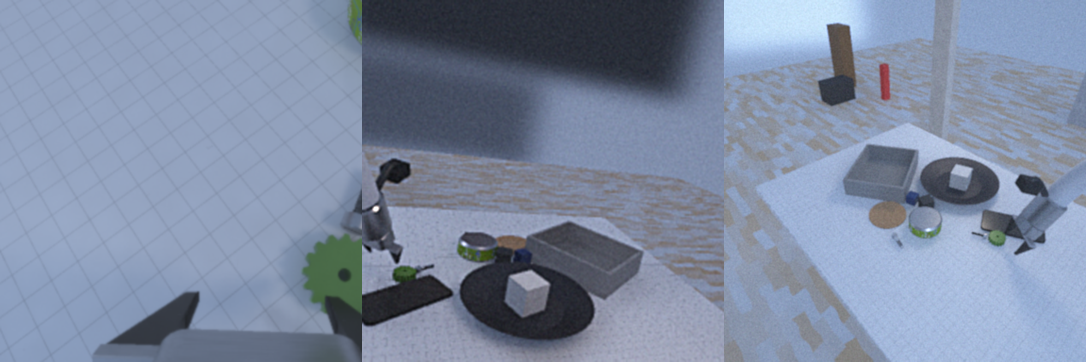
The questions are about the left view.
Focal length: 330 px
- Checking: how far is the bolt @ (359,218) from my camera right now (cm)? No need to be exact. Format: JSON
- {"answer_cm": 15}
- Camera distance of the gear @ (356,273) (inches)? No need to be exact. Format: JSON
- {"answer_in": 6}
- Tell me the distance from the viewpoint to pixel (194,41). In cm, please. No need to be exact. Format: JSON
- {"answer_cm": 24}
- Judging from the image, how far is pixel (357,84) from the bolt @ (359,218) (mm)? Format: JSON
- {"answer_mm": 93}
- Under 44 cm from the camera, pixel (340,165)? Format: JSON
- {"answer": true}
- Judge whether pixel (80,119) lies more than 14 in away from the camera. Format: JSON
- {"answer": false}
